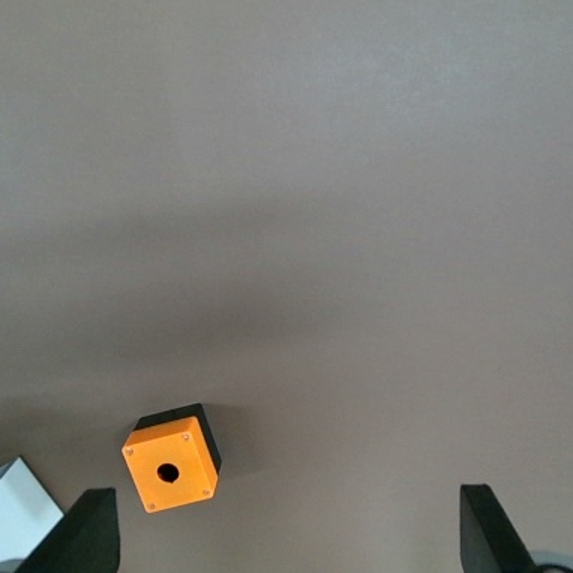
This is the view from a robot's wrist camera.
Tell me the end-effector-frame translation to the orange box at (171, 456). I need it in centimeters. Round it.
14 cm to the left, then 16 cm down, then 39 cm forward
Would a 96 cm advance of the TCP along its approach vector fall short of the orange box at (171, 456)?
no
